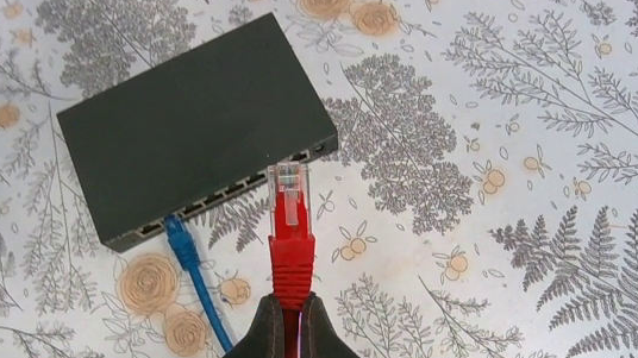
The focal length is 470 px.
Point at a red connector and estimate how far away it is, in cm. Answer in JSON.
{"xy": [292, 242], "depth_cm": 13.5}
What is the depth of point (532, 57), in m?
0.307
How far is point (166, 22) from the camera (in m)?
0.345
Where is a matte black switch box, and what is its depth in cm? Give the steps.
Position in the image: (186, 134)
Opposite edges: (82, 186), (307, 78)
Size in pixels = sqrt((307 - 82)^2 + (186 - 78)^2) = 250 px
True size: about 15.6 cm
Distance = focal length * true size / size in pixels = 470 * 15.6 / 250 = 29.3 cm
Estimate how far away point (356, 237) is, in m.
0.290
